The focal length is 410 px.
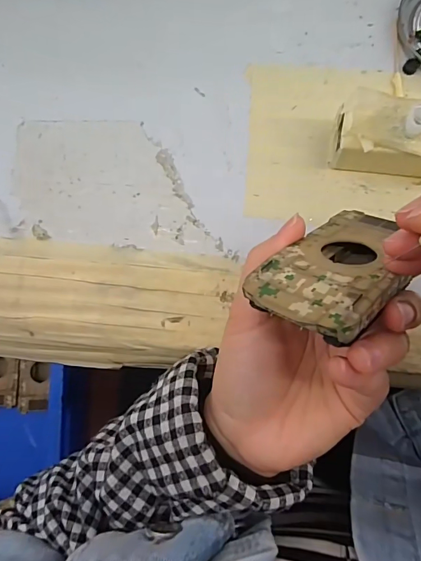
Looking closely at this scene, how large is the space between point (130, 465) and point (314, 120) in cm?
23.9

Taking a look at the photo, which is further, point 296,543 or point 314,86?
point 314,86

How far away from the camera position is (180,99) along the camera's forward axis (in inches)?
11.00

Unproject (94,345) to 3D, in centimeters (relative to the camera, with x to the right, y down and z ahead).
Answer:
(-7.3, 4.1, 26.5)

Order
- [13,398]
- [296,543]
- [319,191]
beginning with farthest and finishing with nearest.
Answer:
[13,398] → [319,191] → [296,543]

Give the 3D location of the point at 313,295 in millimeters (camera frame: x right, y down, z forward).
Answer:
(40, 6, 157)

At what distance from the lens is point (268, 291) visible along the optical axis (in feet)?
0.533

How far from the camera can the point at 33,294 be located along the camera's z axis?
0.269 m

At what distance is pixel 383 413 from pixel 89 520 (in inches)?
10.85

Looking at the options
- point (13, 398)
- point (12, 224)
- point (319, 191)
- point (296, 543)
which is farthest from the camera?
point (13, 398)

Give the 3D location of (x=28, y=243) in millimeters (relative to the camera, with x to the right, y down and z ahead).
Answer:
(-122, -26, 280)

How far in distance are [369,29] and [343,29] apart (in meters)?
0.017

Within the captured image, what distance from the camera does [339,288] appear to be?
0.157 metres

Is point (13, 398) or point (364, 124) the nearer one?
point (364, 124)

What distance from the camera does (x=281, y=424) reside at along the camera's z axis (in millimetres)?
202

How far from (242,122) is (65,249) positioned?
14.6cm

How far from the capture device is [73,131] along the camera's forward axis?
28.7 centimetres

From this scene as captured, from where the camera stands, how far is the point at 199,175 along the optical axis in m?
0.272

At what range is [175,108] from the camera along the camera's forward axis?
279mm

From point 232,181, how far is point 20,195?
0.484 ft

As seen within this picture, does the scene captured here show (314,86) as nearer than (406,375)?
No

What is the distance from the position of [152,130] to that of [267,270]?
15.9cm

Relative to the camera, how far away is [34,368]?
1.652ft
